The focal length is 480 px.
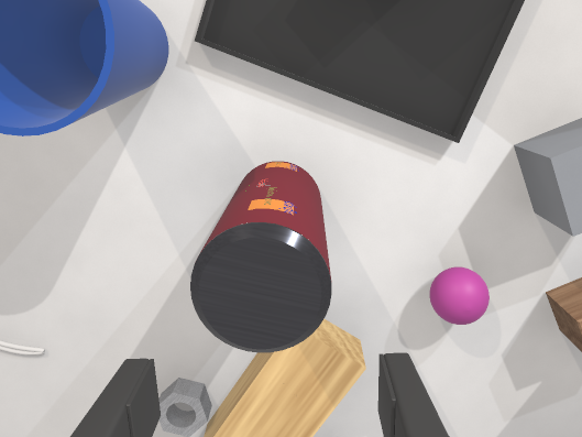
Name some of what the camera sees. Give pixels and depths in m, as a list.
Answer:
- block (282, 403): 0.311 m
- nut (182, 417): 0.347 m
- can (265, 263): 0.175 m
- cup (44, 37): 0.248 m
- ball (459, 295): 0.286 m

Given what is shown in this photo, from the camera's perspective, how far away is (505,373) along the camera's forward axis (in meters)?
0.34

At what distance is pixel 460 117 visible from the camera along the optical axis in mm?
285

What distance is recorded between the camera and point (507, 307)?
0.32 m

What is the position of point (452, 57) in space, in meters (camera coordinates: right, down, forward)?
(0.093, -0.093, 0.276)

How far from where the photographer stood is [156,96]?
0.29m

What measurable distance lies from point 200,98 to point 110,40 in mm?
117

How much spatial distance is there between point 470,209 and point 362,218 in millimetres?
68

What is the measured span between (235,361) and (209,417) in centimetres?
5.1

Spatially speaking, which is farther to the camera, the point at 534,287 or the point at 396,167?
the point at 534,287

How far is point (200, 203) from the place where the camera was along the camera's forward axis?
1.013 feet

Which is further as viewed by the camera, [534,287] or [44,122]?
[534,287]

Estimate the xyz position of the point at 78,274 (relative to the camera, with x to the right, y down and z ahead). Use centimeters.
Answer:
(-14.0, 3.7, 32.5)

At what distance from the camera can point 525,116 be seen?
0.29m

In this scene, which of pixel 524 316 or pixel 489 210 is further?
pixel 524 316

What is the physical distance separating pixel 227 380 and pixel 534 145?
0.828 ft

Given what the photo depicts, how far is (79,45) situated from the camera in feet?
0.92

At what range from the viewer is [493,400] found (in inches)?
13.58
